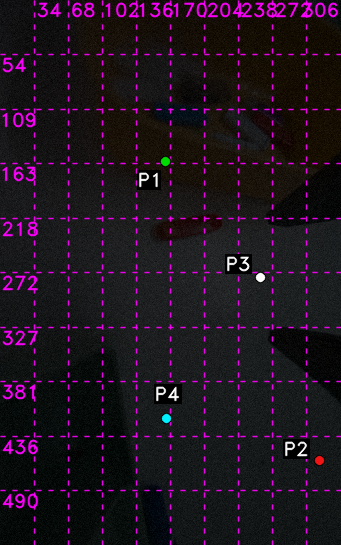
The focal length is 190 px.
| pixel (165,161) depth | 0.150m |
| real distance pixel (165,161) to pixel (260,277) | 0.144m |
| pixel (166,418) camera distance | 0.163m |
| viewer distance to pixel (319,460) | 0.208m |
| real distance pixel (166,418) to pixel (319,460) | 0.182m |
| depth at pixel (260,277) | 0.208m |
